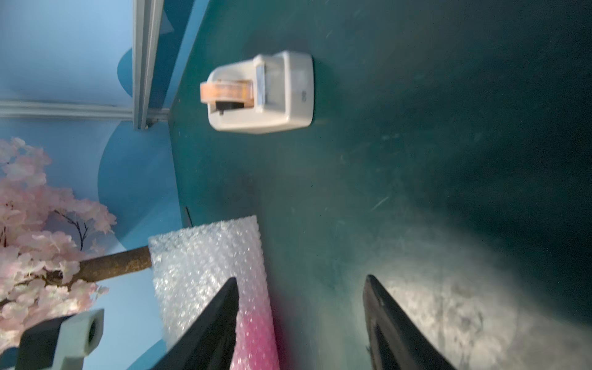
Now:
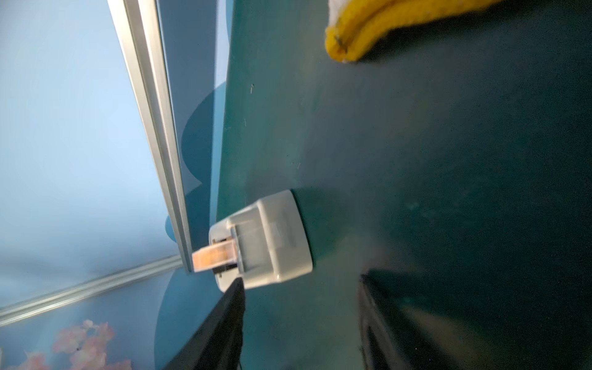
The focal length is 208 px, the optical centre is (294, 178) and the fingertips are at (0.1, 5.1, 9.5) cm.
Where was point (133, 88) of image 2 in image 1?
out of view
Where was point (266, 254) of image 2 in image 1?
[283, 97]
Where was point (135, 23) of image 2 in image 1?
out of view
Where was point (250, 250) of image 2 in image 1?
[272, 88]
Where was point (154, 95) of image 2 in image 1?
out of view
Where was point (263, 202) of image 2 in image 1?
[288, 54]
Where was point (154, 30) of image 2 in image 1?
out of view
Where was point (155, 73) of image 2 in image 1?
out of view
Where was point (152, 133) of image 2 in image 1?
out of view
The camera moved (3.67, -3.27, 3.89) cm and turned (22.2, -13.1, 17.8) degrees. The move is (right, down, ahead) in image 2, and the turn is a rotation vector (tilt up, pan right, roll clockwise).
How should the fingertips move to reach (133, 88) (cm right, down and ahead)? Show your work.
Same point in image 1: out of view, so can't triangulate
Depth by eye ≈ 20.2 cm
Right of the camera ≈ -15.8 cm
Down from the camera ≈ -8.2 cm
From the fingertips = (right, down, depth) - fingertips = (-15.8, -8.2, 20.2) - (0.1, 5.1, 9.5) = (-15.9, -13.3, 10.7) cm
Between the fingers? no
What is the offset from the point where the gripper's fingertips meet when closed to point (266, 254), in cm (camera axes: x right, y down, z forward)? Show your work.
Same point in image 1: (283, 97)
Lens distortion: small, but non-square pixels can throw off triangulation
Depth by eye ≈ 12.2 cm
Right of the camera ≈ -1.7 cm
Down from the camera ≈ 4.2 cm
From the fingertips = (right, down, depth) - fingertips = (-1.7, 4.2, 12.2) - (0.1, 5.1, 9.5) = (-1.8, -0.9, 2.7) cm
Between the fingers? no
